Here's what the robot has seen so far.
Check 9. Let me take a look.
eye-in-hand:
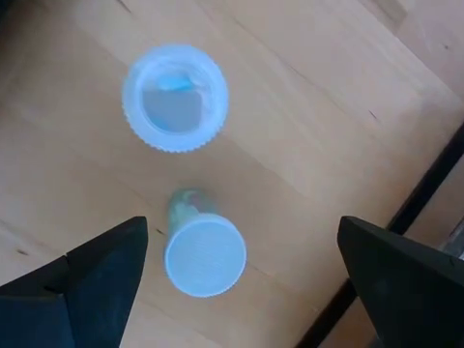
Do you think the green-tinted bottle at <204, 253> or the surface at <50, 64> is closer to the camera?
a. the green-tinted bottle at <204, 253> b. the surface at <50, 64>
a. the green-tinted bottle at <204, 253>
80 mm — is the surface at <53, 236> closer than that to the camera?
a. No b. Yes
a. No
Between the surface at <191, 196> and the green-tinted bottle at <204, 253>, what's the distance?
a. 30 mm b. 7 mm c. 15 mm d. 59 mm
d. 59 mm
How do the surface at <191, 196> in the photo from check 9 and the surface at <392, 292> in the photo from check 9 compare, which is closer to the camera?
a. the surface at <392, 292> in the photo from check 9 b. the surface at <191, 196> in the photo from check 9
a. the surface at <392, 292> in the photo from check 9
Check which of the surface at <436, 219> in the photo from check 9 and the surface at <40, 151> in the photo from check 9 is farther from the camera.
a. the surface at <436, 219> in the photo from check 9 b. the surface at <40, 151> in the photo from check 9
a. the surface at <436, 219> in the photo from check 9
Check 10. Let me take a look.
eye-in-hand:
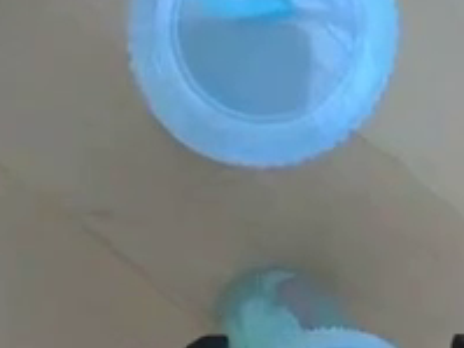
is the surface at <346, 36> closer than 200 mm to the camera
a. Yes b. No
a. Yes
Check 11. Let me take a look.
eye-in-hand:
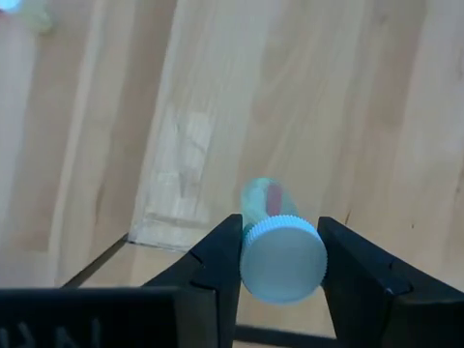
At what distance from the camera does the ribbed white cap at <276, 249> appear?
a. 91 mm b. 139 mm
a. 91 mm
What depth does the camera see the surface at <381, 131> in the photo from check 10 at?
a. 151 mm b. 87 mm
a. 151 mm
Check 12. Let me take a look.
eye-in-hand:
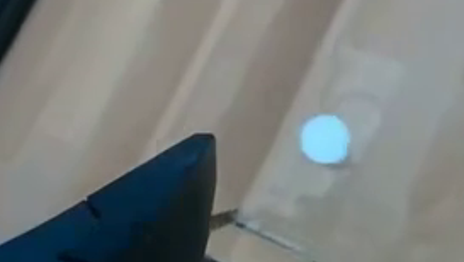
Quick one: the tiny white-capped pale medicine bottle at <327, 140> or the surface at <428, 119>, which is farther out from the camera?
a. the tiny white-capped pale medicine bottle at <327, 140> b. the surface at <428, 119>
b. the surface at <428, 119>
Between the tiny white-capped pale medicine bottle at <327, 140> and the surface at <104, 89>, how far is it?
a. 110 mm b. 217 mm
b. 217 mm
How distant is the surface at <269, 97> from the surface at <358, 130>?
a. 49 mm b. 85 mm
b. 85 mm
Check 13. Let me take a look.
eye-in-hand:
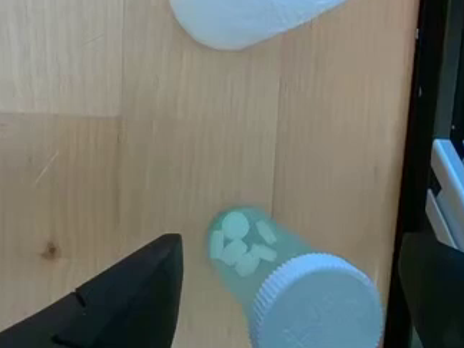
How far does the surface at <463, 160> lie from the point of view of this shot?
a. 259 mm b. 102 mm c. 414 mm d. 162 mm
d. 162 mm
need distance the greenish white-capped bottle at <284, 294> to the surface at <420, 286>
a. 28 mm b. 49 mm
a. 28 mm
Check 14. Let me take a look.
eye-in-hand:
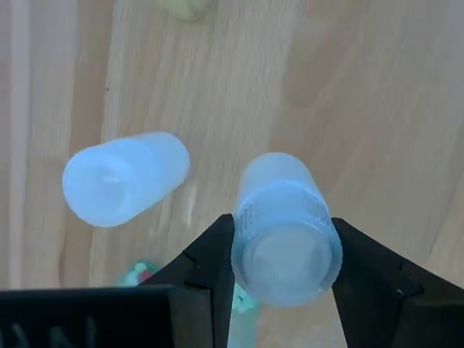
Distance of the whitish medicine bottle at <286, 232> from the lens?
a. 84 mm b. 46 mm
a. 84 mm
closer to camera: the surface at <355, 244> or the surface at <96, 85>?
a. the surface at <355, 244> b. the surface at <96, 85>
a. the surface at <355, 244>
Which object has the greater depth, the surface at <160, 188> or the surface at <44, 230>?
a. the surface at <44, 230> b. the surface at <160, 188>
a. the surface at <44, 230>
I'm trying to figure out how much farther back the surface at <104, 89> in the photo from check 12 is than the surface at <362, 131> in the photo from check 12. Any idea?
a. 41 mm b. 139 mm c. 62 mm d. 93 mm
d. 93 mm
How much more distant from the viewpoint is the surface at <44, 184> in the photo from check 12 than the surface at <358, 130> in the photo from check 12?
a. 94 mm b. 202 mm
a. 94 mm
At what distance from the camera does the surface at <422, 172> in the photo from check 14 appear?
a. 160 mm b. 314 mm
a. 160 mm
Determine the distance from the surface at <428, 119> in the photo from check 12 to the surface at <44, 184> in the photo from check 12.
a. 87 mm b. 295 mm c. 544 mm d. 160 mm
b. 295 mm
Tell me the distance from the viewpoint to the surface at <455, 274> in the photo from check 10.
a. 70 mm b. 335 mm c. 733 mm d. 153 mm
d. 153 mm
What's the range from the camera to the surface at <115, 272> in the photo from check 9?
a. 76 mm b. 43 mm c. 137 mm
a. 76 mm
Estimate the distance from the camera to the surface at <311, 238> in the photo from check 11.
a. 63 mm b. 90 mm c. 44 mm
b. 90 mm
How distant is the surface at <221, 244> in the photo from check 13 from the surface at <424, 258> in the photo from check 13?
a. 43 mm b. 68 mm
b. 68 mm
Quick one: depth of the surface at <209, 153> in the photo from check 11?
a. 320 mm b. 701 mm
a. 320 mm
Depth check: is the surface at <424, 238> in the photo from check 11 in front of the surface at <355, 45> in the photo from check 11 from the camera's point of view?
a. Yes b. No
b. No
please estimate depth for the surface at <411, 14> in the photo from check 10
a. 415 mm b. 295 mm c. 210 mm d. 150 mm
d. 150 mm
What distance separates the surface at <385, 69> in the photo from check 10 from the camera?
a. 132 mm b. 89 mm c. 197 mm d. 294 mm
b. 89 mm
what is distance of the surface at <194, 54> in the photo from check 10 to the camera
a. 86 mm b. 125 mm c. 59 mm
a. 86 mm
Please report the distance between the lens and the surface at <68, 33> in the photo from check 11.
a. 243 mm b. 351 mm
b. 351 mm
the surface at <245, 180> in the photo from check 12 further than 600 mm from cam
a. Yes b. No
b. No
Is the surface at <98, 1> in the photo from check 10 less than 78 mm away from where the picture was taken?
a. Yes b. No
b. No
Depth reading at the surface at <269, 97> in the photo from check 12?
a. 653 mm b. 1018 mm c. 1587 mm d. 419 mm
d. 419 mm
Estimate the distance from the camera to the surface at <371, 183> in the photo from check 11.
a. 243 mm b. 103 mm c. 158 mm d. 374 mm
d. 374 mm
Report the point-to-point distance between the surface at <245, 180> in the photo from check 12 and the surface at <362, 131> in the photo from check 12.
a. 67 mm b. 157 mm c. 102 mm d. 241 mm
c. 102 mm
